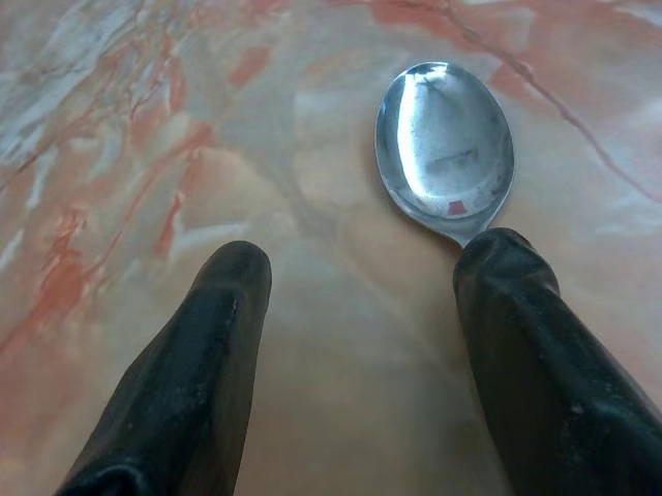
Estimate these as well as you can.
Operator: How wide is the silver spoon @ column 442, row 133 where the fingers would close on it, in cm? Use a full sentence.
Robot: For the silver spoon @ column 442, row 133, the width is 5.4 cm.
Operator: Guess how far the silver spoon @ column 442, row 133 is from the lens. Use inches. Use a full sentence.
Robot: The silver spoon @ column 442, row 133 appears at a camera distance of 5.5 in.
